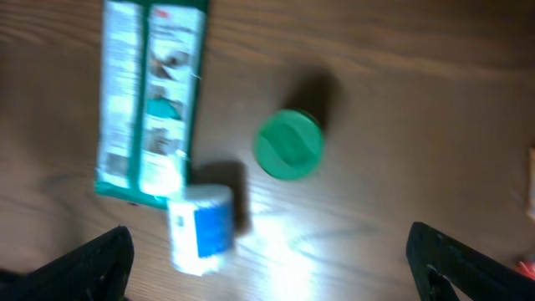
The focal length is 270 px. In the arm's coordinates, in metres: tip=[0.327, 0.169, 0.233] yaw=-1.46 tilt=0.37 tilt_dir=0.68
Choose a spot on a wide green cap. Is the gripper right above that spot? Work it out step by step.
Wide green cap: at (288, 141)
Where the gripper would land: (302, 167)
Error right in the image ≈ -0.013 m
Error up in the image ≈ 0.024 m
Image right, in the arm's axes = (cos(yaw), sin(yaw)) = (cos(-1.46), sin(-1.46)) = (0.111, -0.994)
Image up, in the arm's axes = (-sin(yaw), cos(yaw)) = (0.994, 0.111)
Move = error right × image right + error up × image up = -0.013 × (0.111, -0.994) + 0.024 × (0.994, 0.111) = (0.022, 0.016) m
Target = tip + move = (0.327, 0.169) + (0.022, 0.016) = (0.349, 0.185) m
Distance to move = √(0.022² + 0.016²) = 0.027 m
Lined up (within 0.02 m)? 0.027 ≥ 0.02, so no
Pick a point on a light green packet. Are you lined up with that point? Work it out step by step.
Light green packet: at (153, 29)
Where the gripper would land: (302, 167)
Error right in the image ≈ -0.188 m
Error up in the image ≈ 0.153 m
Image right, in the arm's axes = (cos(yaw), sin(yaw)) = (cos(-1.46), sin(-1.46)) = (0.111, -0.994)
Image up, in the arm's axes = (-sin(yaw), cos(yaw)) = (0.994, 0.111)
Move = error right × image right + error up × image up = -0.188 × (0.111, -0.994) + 0.153 × (0.994, 0.111) = (0.131, 0.204) m
Target = tip + move = (0.327, 0.169) + (0.131, 0.204) = (0.458, 0.373) m
Distance to move = √(0.131² + 0.204²) = 0.242 m
Lined up (within 0.02 m)? 0.242 ≥ 0.02, so no
